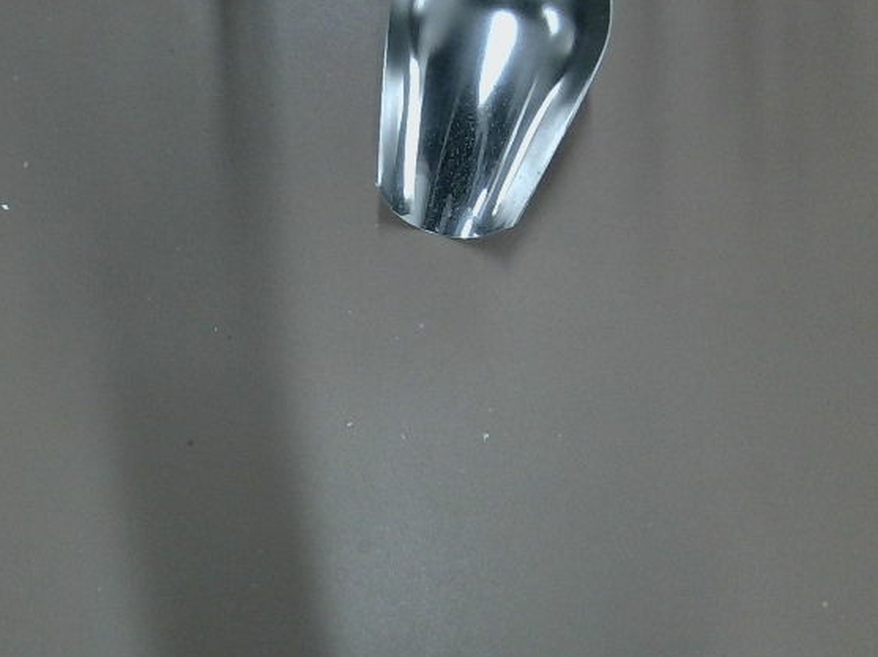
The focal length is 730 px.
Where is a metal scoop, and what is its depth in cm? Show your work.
Location: (489, 73)
Edge pixels: (384, 51), (588, 88)
Apparent size = sqrt((588 - 384)**2 + (88 - 51)**2) = 207 px
Physical size ~ 9.4 cm
Distance = focal length * physical size / apparent size = 730 * 9.4 / 207 = 33.1 cm
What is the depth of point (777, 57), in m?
0.35
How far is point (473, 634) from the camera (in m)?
0.36
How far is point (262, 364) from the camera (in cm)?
35.8
